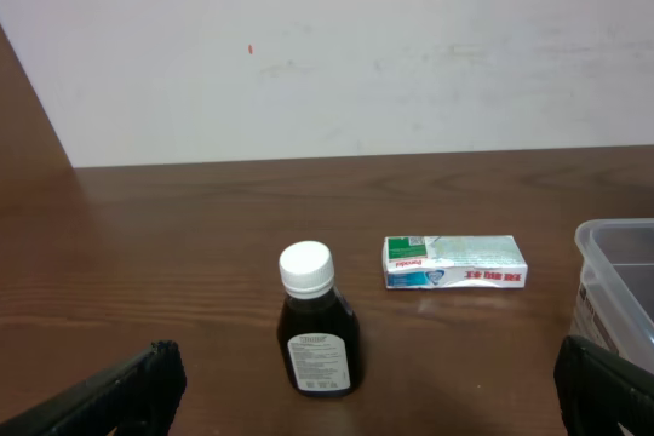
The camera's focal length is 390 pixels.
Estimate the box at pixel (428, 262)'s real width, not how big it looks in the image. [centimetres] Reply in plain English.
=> Approximately 4.6 cm.
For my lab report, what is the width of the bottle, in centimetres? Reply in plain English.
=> Just about 4.6 cm.
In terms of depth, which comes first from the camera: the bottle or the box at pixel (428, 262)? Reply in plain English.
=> The bottle.
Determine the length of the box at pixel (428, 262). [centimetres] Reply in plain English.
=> 11.9 cm, roughly.
